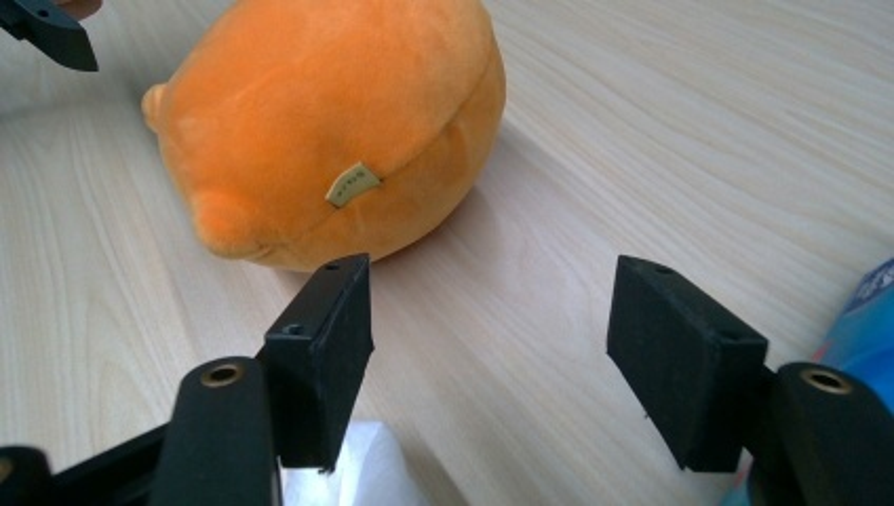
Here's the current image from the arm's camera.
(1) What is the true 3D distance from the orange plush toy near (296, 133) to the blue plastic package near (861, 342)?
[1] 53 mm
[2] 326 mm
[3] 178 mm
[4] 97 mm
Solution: 3
